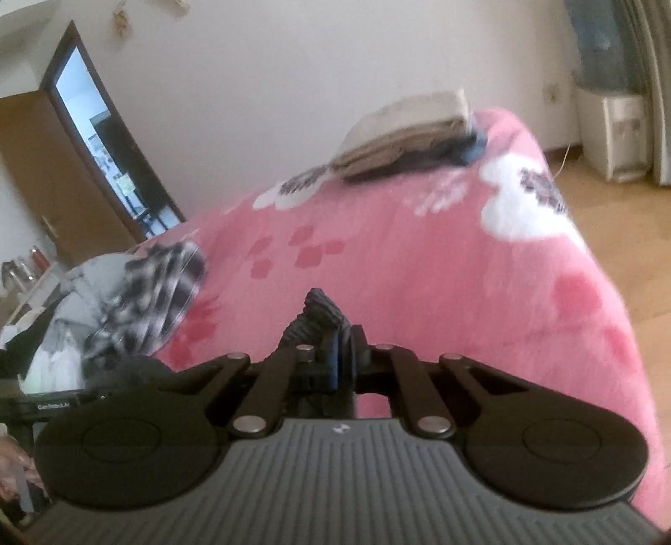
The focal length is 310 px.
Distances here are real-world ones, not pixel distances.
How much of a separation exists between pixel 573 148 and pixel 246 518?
1.53m

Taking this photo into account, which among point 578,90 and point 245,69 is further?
point 245,69

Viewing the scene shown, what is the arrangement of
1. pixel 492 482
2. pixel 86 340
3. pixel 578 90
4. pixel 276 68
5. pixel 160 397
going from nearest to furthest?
1. pixel 492 482
2. pixel 160 397
3. pixel 86 340
4. pixel 578 90
5. pixel 276 68

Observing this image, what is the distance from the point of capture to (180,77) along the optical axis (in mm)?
1279

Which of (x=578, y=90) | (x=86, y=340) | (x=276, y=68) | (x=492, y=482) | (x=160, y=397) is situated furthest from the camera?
(x=276, y=68)

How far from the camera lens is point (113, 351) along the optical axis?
1.173 ft

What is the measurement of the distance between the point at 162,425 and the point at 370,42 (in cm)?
134.7

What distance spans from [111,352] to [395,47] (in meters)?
1.31

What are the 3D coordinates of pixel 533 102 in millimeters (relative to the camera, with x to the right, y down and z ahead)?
(782, -665, 976)

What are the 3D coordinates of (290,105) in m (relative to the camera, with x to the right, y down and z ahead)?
(-0.236, -0.726, 1.285)

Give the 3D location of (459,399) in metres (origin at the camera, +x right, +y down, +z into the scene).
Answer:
(0.029, 0.034, 0.070)

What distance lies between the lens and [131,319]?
0.39 m

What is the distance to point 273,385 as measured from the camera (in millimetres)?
72

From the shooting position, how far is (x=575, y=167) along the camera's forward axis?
986mm

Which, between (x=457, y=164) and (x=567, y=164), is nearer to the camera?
(x=457, y=164)

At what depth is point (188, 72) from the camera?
1.25 meters

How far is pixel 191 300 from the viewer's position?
1.428ft

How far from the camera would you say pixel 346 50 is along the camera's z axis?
3.493ft

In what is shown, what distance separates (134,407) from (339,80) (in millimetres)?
1372

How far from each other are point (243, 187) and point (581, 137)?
1.71 m

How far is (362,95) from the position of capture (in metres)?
1.18

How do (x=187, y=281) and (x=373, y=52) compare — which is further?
(x=373, y=52)
